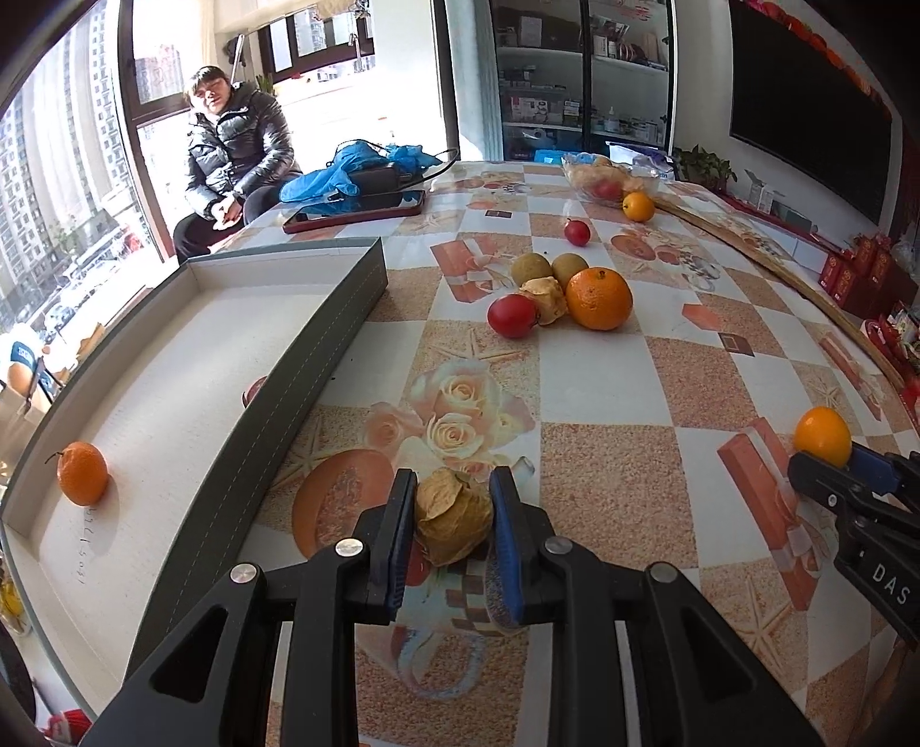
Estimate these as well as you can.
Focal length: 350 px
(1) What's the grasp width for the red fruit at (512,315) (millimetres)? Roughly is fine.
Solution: 23 millimetres
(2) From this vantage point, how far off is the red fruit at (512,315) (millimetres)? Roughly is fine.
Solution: 173 millimetres
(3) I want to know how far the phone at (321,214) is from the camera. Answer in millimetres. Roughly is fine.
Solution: 349 millimetres
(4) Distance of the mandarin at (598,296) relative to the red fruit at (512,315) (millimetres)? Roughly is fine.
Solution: 48 millimetres
